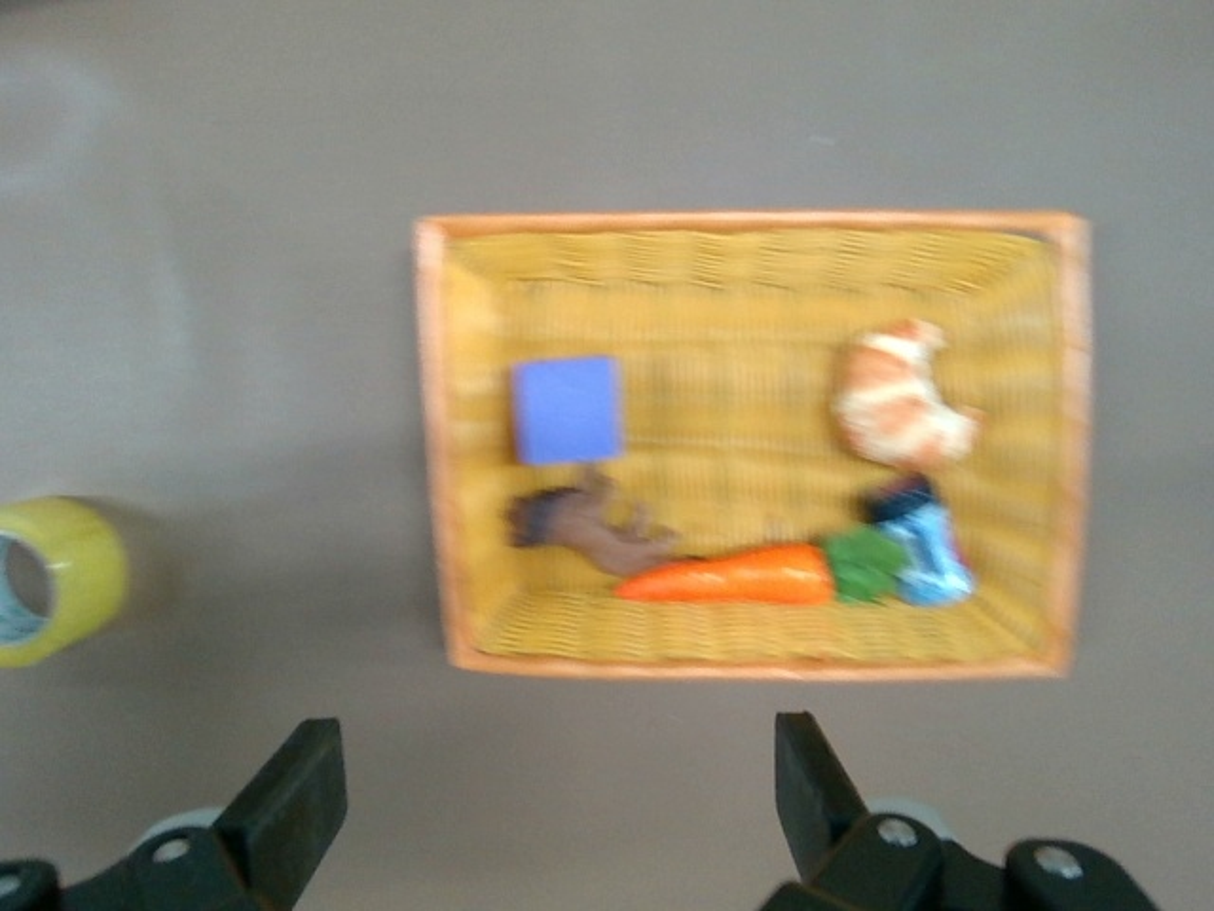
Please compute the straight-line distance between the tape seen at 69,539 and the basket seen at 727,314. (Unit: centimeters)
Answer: 47.2cm
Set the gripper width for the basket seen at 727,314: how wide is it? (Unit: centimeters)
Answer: 28.4cm
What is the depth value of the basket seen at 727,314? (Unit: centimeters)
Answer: 49.7cm
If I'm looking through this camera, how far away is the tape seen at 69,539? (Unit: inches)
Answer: 19.4in
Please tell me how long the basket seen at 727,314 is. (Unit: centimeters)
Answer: 40.0cm
